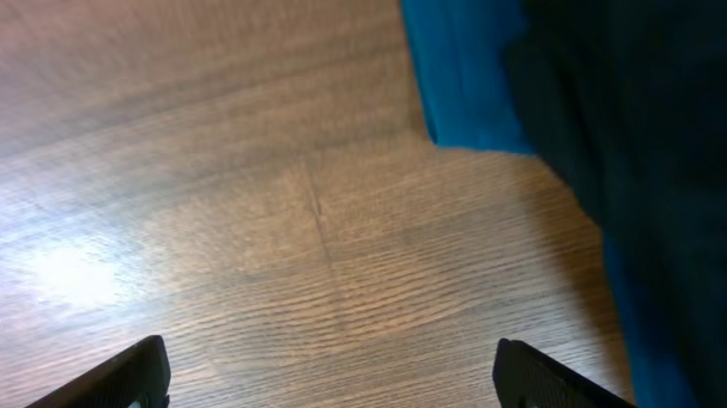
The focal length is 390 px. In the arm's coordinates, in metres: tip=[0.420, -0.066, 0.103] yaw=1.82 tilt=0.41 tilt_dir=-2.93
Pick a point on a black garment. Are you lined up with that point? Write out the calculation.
Black garment: pixel (616, 64)
Spot straight below the gripper: (338, 276)
Error right in the image ≈ 0.110 m
Error up in the image ≈ 0.094 m
Image right, in the arm's axes = (cos(yaw), sin(yaw)) = (cos(1.82), sin(1.82)) = (-0.247, 0.969)
Image up, in the arm's axes = (-sin(yaw), cos(yaw)) = (-0.969, -0.247)
Move = error right * image right + error up * image up = 0.110 * (-0.247, 0.969) + 0.094 * (-0.969, -0.247) = (-0.118, 0.083) m
New position = tip + move = (0.420, -0.066) + (-0.118, 0.083) = (0.302, 0.017) m
Length of the move = sqrt((-0.118)^2 + 0.083^2) = 0.144 m
Lined up (within 0.02 m)? 0.144 >= 0.02, so no
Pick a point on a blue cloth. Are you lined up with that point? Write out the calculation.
Blue cloth: pixel (461, 30)
Spot straight below the gripper: (338, 276)
Error right in the image ≈ 0.061 m
Error up in the image ≈ 0.125 m
Image right, in the arm's axes = (cos(yaw), sin(yaw)) = (cos(1.82), sin(1.82)) = (-0.247, 0.969)
Image up, in the arm's axes = (-sin(yaw), cos(yaw)) = (-0.969, -0.247)
Move = error right * image right + error up * image up = 0.061 * (-0.247, 0.969) + 0.125 * (-0.969, -0.247) = (-0.136, 0.028) m
New position = tip + move = (0.420, -0.066) + (-0.136, 0.028) = (0.284, -0.038) m
Length of the move = sqrt((-0.136)^2 + 0.028^2) = 0.139 m
Lined up (within 0.02 m)? 0.139 >= 0.02, so no
